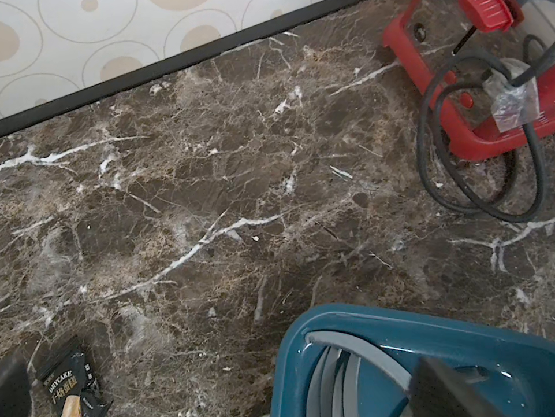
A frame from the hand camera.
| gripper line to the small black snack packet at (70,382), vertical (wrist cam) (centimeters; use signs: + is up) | -24.5 |
